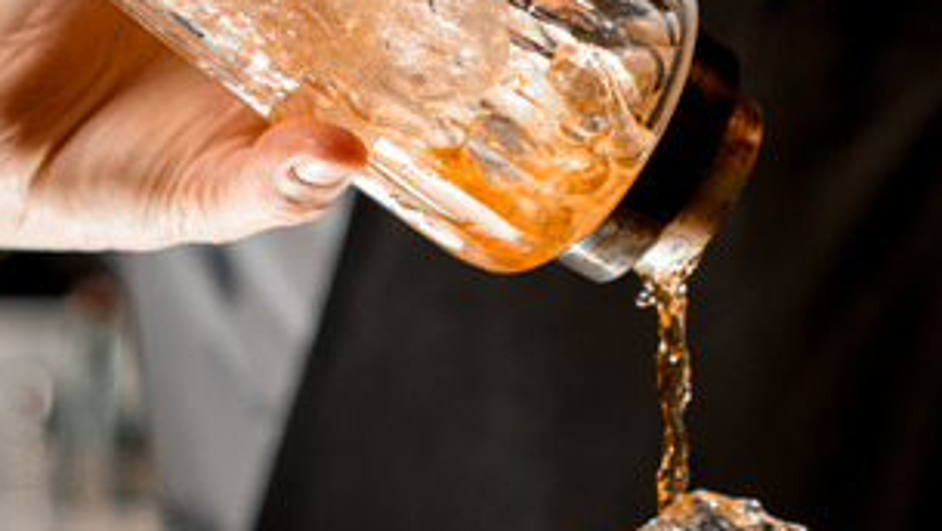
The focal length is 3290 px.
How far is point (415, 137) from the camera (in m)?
0.830
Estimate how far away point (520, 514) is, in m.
1.206
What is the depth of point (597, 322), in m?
1.216
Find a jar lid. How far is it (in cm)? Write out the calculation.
Position in the image: (681, 180)
Opposite edges: (609, 279), (736, 66)
Span in pixels = √((736 - 609)² + (279 - 66)²) = 248 px
Actual span ≈ 6.3 cm
Depth = focal length · actual span / span in pixels = 3290 · 6.3 / 248 = 83.6 cm
